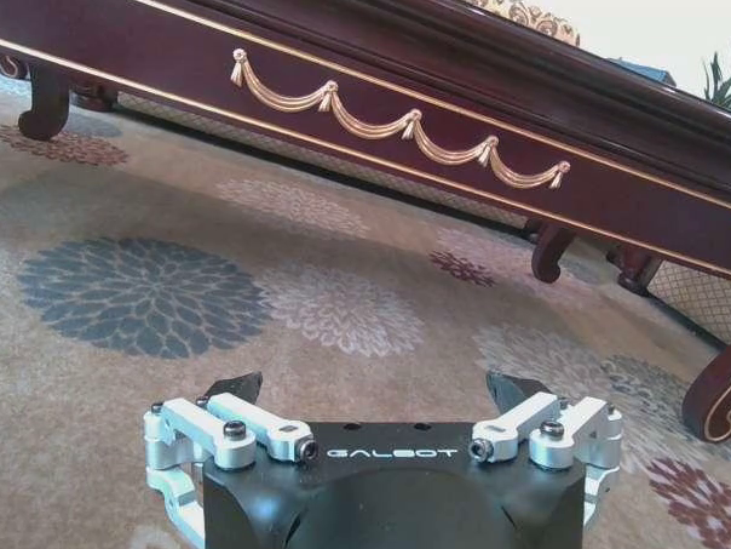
The real-world distance between the spot at [322, 86] and the spot at [297, 24] is approximately 7.5 cm.
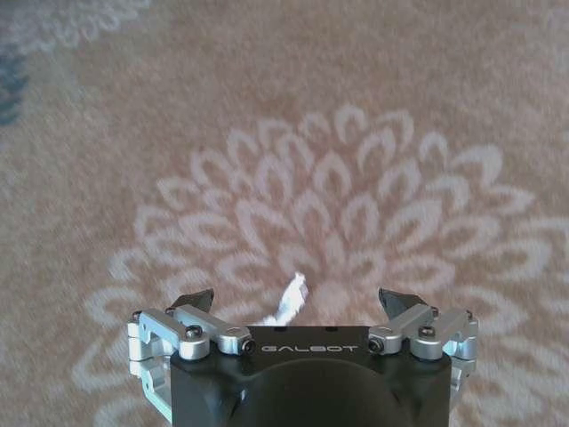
The real-world distance between the spot at [551, 347] and the spot at [14, 238] is approximately 51.1 cm.
